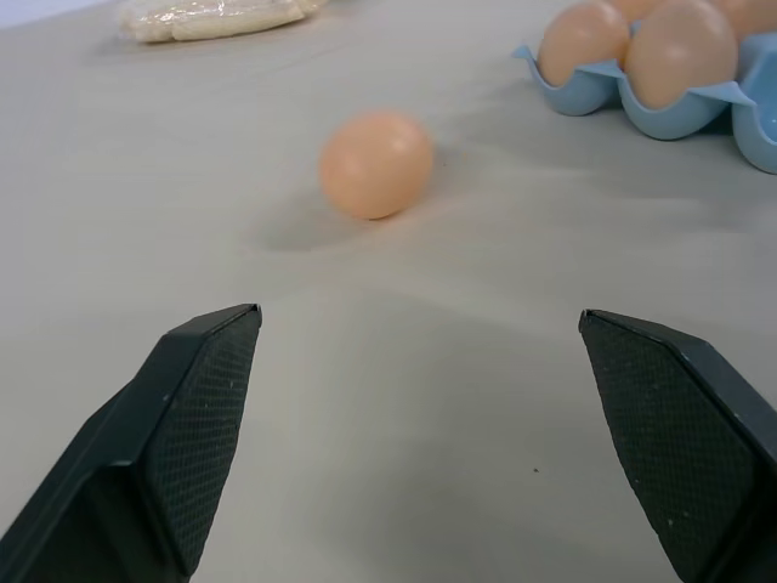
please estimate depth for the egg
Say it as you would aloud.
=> One hundred eighty-two millimetres
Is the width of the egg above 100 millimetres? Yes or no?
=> No
